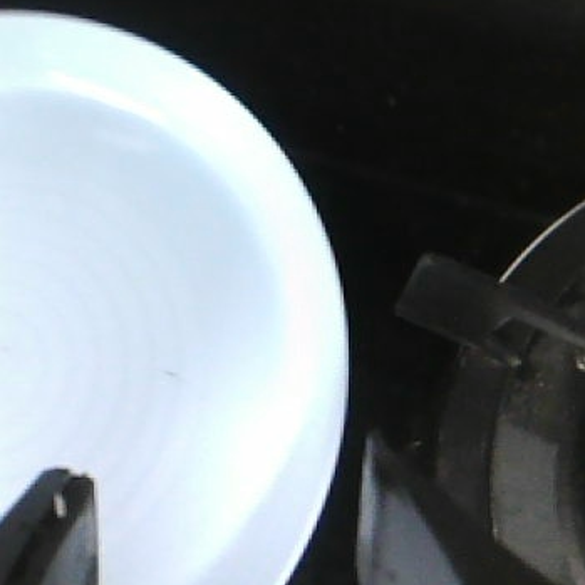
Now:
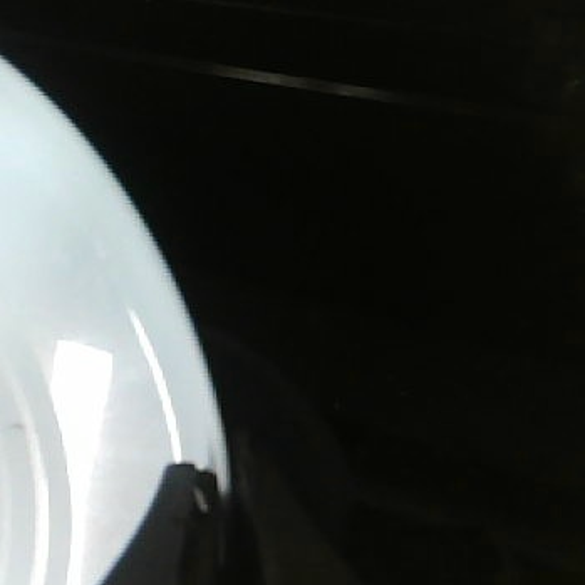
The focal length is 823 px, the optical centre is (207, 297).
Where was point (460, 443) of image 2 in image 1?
out of view
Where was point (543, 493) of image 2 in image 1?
out of view
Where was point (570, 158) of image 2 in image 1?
hidden
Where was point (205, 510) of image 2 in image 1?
on the gripper
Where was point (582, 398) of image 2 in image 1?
out of view
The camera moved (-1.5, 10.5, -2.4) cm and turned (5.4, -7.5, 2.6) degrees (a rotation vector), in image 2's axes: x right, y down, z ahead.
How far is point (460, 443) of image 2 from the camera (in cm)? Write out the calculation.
In image 1: out of view, so can't triangulate
Depth ≈ 19.5 cm
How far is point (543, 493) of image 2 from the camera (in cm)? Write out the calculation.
In image 1: out of view, so can't triangulate
Depth ≈ 18.8 cm
